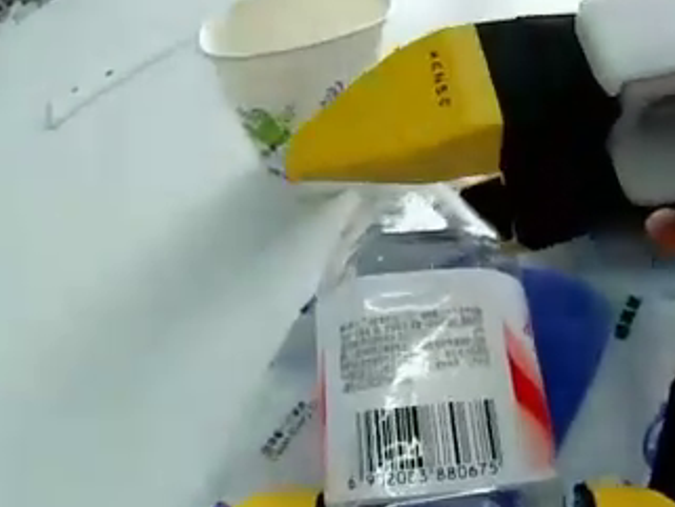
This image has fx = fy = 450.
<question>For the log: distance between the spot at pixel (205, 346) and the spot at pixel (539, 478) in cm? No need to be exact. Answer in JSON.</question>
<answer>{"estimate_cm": 14}</answer>
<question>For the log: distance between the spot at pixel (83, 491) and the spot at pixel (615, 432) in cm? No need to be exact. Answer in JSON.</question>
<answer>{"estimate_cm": 21}</answer>
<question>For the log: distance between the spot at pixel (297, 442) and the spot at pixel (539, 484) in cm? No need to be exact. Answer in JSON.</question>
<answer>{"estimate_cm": 8}</answer>
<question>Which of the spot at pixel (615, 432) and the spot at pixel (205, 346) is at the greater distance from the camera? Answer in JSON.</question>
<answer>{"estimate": "spot at pixel (205, 346)"}</answer>
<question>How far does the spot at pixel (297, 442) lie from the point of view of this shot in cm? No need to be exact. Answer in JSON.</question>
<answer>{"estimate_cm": 14}</answer>
